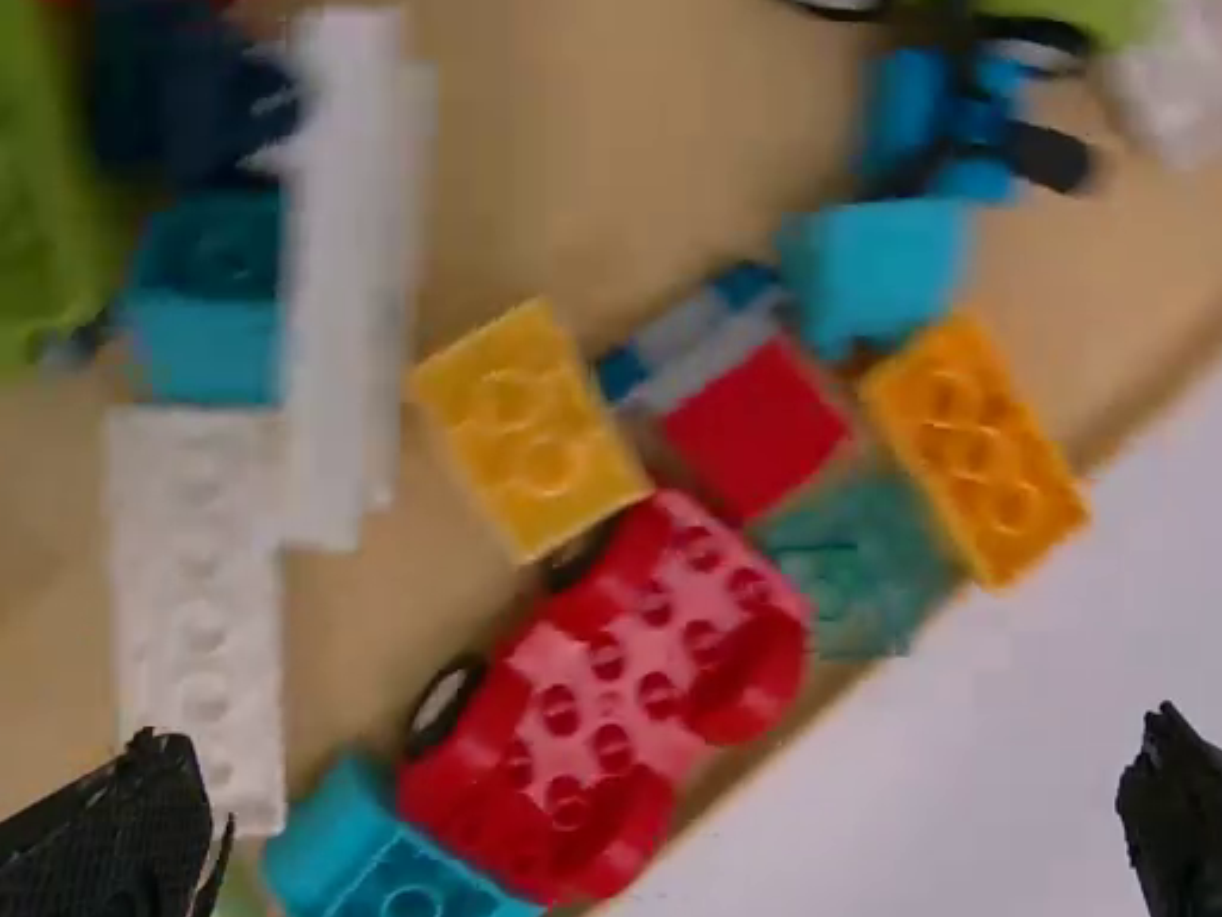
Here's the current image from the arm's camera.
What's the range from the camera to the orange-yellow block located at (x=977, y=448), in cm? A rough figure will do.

22

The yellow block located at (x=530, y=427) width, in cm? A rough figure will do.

4

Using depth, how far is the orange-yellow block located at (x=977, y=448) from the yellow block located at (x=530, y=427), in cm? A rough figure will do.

11

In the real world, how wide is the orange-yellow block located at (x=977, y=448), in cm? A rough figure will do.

3

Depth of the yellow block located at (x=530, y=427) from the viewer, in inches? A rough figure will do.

8

